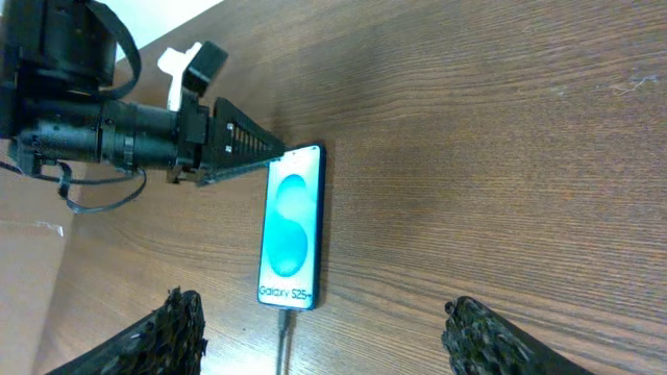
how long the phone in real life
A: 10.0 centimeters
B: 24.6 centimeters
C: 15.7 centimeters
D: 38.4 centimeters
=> C
